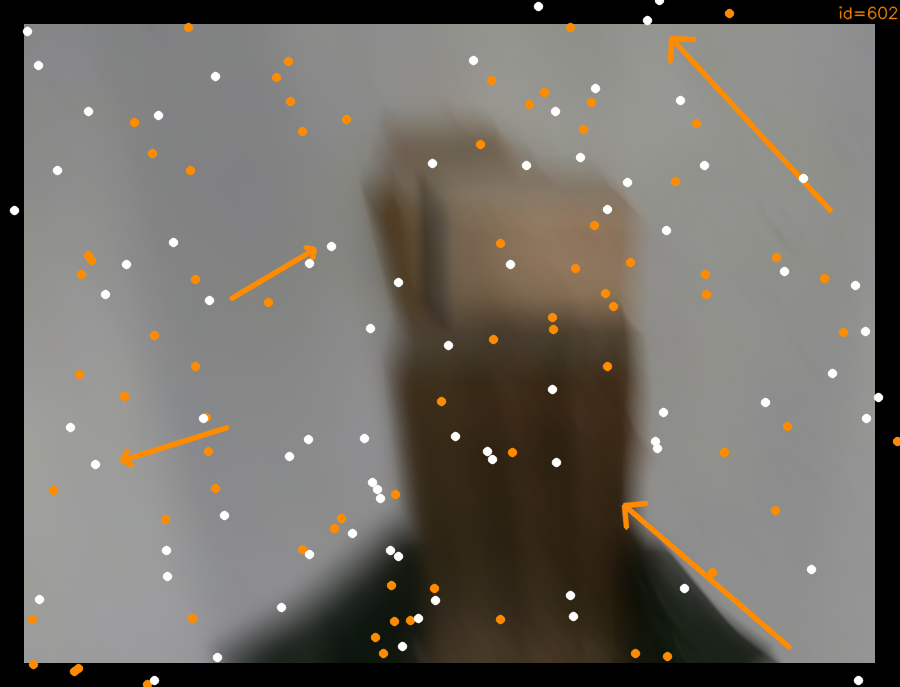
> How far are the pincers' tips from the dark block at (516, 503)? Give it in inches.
approx. 0.8 inches
